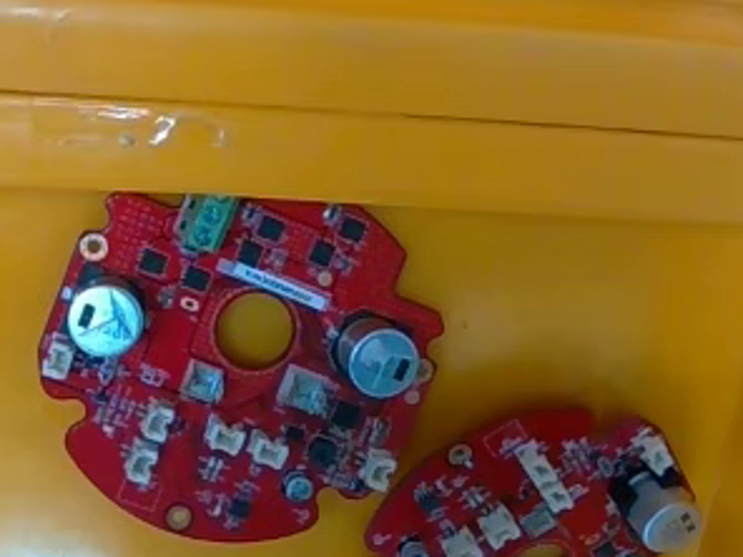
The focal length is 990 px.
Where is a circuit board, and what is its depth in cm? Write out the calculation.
Position in the image: (134, 327)
Endpoints: (40, 359), (428, 381)
Span in pixels = sqrt((428 - 40)**2 + (381 - 359)**2) = 389 px
Physical span ~ 9.3 cm
Depth = focal length * physical span / span in pixels = 990 * 9.3 / 389 = 23.7 cm
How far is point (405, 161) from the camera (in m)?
0.165
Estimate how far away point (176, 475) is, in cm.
23.8
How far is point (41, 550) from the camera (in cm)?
25.7
